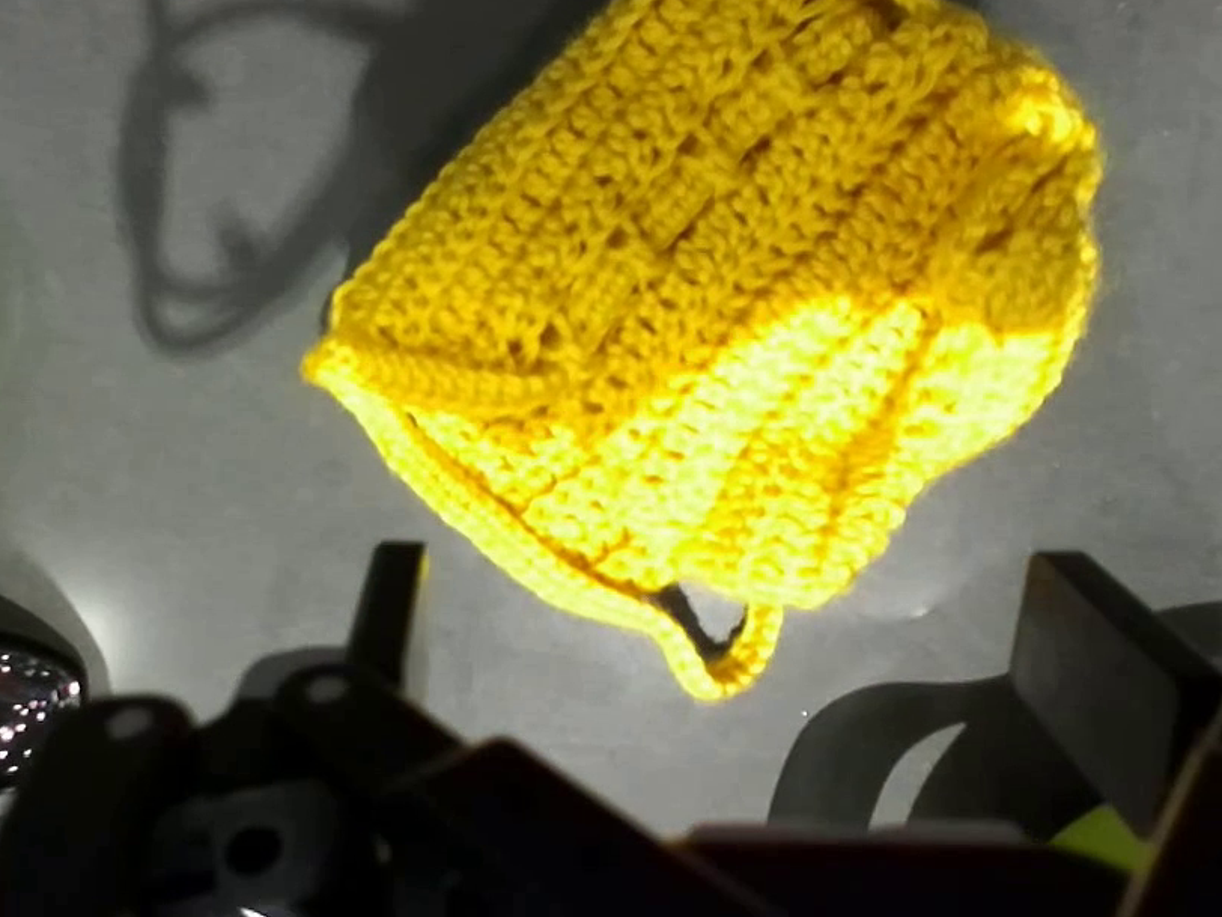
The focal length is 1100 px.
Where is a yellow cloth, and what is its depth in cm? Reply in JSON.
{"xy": [715, 303], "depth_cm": 25.6}
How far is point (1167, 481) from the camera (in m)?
0.31
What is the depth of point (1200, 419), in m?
0.30
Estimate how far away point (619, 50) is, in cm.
25.6
